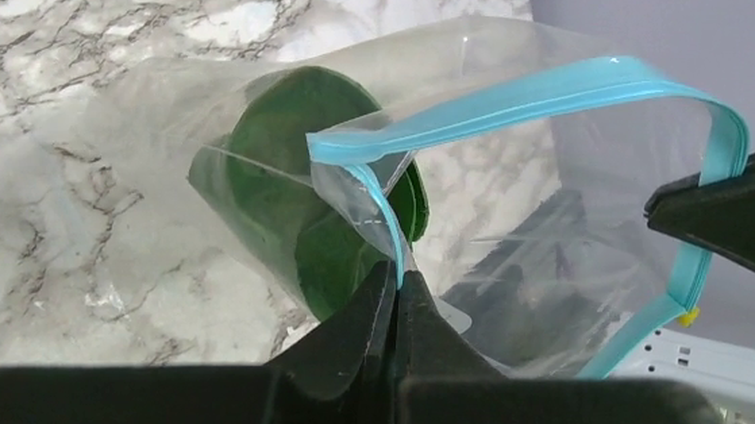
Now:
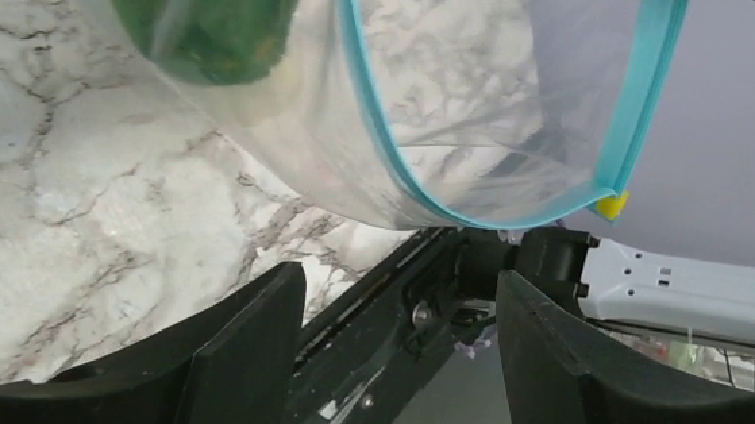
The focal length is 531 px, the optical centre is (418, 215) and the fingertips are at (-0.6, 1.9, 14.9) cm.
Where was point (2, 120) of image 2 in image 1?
[71, 233]
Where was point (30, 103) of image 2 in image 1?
[94, 216]
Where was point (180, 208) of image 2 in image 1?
[220, 297]
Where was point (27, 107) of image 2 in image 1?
[92, 220]
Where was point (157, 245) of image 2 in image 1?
[198, 332]
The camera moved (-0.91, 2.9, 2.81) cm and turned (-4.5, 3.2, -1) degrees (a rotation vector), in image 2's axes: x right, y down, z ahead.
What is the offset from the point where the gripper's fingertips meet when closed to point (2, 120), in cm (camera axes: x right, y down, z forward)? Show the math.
Same point in image 1: (71, 233)
Lens distortion: small
With the camera's turn undone = (71, 233) rotated by (4.5, -3.2, 1) degrees = (27, 185)
Shift in y = 185 - 120 = 65 px
Pixels from centre = 185 - 215 = -30 px
Depth = (focal length * move down - pixels from centre * move ahead) / shift = (531 * 2.9 - (-30) * 2.81) / 65 = (1539.9 - (-84.3)) / 65 = 1624.2 / 65 = 25.0 cm
Right of the camera: about -19.9 cm
Down from the camera: about -4.5 cm
From the fingertips = (right, down, depth) - fingertips = (-19.9, -4.5, 25.0) - (-0.6, 1.9, 14.9) = (-19.3, -6.4, 10.1) cm
Between the fingers? no
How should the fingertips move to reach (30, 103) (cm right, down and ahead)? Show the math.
Same point in image 1: (94, 216)
Lens distortion: small
With the camera's turn undone = (94, 216) rotated by (4.5, -3.2, 1) degrees = (51, 167)
Shift in y = 167 - 103 = 64 px
Pixels from centre = 167 - 215 = -48 px
Depth = (focal length * move down - pixels from centre * move ahead) / shift = (531 * 2.9 - (-48) * 2.81) / 64 = (1539.9 - (-134.88)) / 64 = 1674.78 / 64 = 26.2 cm
Right of the camera: about -19.4 cm
Down from the camera: about -5.6 cm
From the fingertips = (right, down, depth) - fingertips = (-19.4, -5.6, 26.2) - (-0.6, 1.9, 14.9) = (-18.8, -7.5, 11.3) cm
Between the fingers? no
